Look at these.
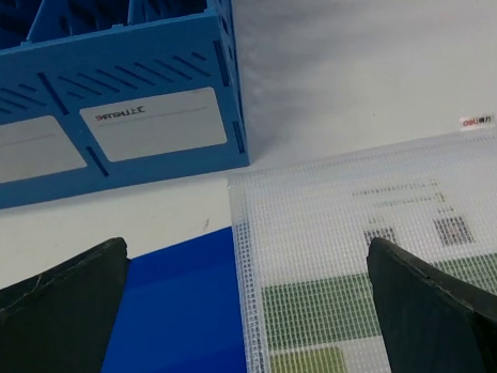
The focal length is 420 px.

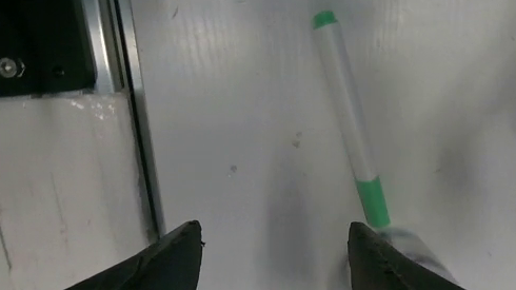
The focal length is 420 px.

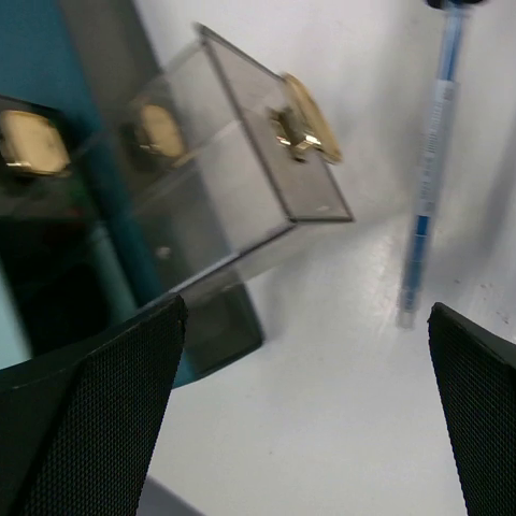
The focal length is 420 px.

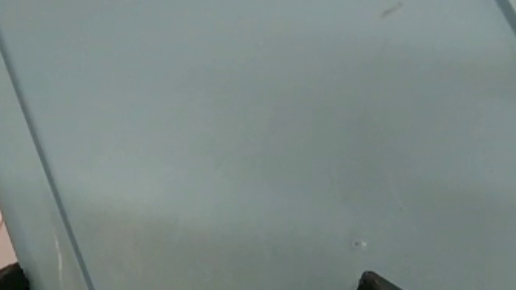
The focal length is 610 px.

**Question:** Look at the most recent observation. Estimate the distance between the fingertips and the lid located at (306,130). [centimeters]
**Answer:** 5.0 cm

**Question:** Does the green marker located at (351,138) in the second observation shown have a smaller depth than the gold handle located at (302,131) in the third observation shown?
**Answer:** no

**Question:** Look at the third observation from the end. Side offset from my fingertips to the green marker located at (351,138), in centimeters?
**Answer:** 4.1 cm to the right

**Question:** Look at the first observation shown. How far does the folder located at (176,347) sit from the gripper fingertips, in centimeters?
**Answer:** 12.5 cm

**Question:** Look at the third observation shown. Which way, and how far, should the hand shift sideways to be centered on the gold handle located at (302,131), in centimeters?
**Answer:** 0.3 cm to the left

